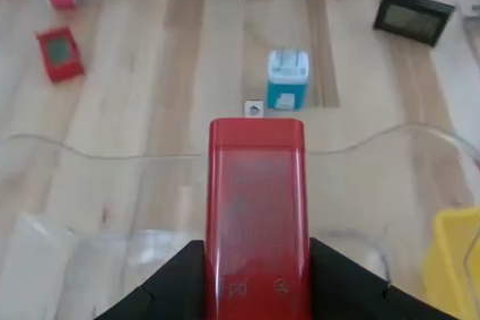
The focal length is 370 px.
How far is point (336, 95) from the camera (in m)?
0.338
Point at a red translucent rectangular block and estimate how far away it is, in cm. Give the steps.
Pixel: (258, 240)
Endpoints: (208, 221), (306, 221)
Size in pixels = 306 − 208 = 98 px
True size ≈ 2.6 cm
Distance = focal length × true size ÷ size in pixels = 370 × 2.6 ÷ 98 = 9.8 cm
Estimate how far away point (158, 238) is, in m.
0.279
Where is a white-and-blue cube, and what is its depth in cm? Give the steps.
Pixel: (288, 66)
Endpoints: (286, 108), (289, 49)
Size in pixels = √((289 − 286)² + (108 − 49)²) = 59 px
True size ≈ 4.9 cm
Distance = focal length × true size ÷ size in pixels = 370 × 4.9 ÷ 59 = 30.7 cm
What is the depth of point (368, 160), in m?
0.300
